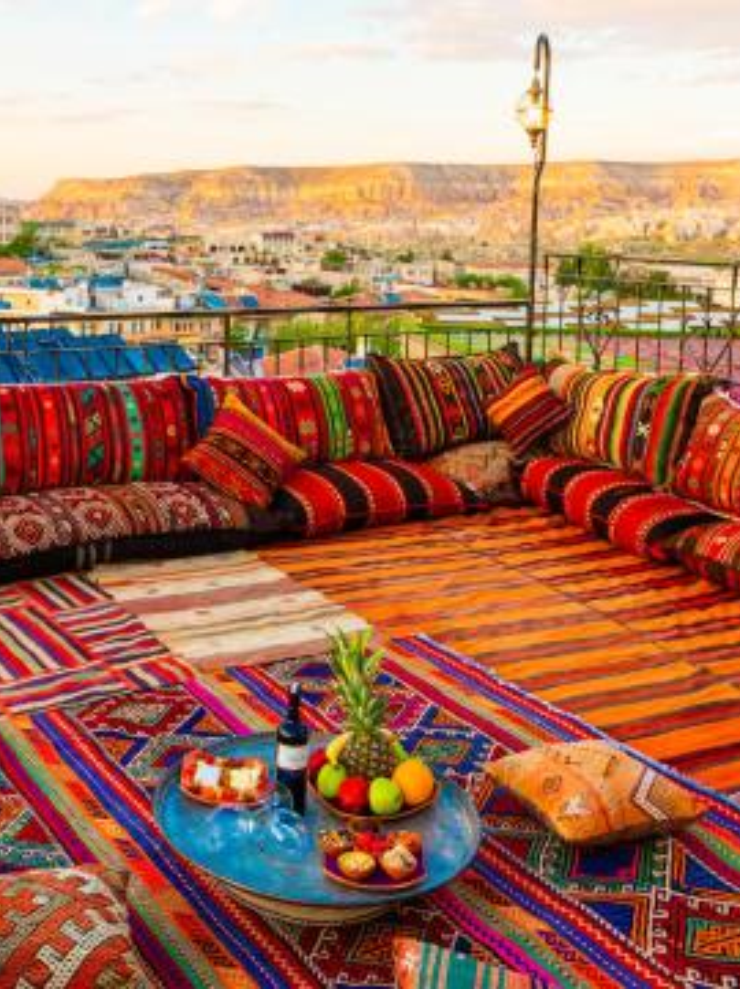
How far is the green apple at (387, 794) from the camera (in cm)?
224.4
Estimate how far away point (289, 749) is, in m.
2.301
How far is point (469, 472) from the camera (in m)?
5.305
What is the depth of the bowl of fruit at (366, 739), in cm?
228.5
